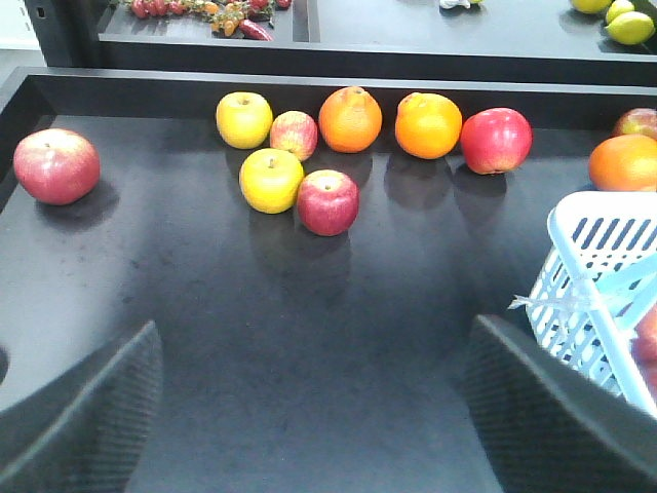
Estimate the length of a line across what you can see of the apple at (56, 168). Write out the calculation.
Real size ≈ 9.1 cm
Opposite edges: (56, 128), (56, 204)
Size in pixels = 204 − 128 = 76 px
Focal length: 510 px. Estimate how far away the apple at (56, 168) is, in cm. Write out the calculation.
Distance from the camera = focal length × real size / size in pixels = 510 × 9.1 / 76 = 61.1 cm
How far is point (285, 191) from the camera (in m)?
0.623
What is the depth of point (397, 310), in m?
0.563
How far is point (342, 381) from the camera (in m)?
0.502
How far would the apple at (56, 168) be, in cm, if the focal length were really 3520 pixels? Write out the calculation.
Distance from the camera = focal length × real size / size in pixels = 3520 × 9.1 / 76 = 421.5 cm
